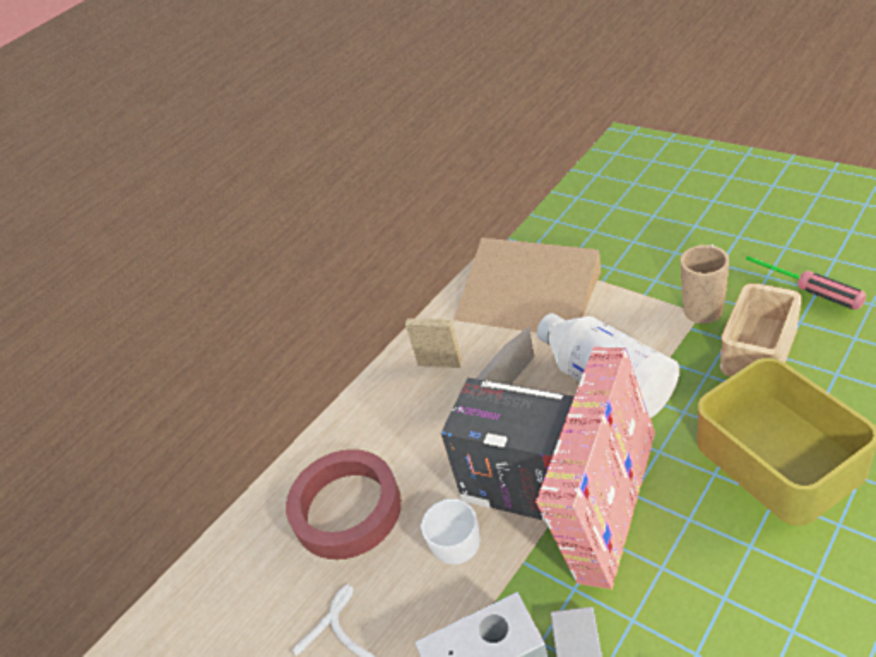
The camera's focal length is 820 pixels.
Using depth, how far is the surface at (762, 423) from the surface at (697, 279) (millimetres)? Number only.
151
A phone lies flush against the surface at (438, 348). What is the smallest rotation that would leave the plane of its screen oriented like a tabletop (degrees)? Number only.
90
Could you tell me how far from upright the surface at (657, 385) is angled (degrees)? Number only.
0
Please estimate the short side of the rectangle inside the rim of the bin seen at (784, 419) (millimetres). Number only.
87
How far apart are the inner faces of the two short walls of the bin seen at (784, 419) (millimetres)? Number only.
114
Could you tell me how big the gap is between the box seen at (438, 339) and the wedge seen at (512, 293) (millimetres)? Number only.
57
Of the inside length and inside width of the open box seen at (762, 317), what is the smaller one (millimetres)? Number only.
42
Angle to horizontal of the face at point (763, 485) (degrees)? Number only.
90
